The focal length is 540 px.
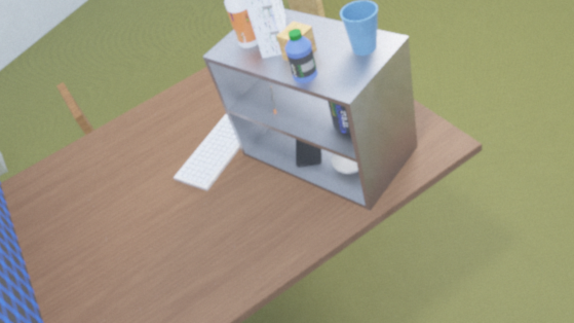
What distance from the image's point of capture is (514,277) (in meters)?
2.170

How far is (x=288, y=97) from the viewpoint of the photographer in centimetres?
151.6

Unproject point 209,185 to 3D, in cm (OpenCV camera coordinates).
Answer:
(-22.9, 7.1, 162.2)

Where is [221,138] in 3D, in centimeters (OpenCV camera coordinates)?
(-21.0, -7.4, 173.7)

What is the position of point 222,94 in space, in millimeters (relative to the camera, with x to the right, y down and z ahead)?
(-179, -186, 1501)

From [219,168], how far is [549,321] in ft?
4.445

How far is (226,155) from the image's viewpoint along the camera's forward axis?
1678 mm

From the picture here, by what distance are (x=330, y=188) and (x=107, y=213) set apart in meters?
0.683

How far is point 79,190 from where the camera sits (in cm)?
174.7

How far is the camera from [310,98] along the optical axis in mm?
1492

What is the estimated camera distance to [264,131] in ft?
5.605

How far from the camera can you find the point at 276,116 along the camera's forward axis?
1.472 metres

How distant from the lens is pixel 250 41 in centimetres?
138.3

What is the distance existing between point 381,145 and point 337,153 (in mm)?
115

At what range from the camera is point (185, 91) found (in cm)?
198.2

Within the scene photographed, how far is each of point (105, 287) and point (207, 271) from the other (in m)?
0.287
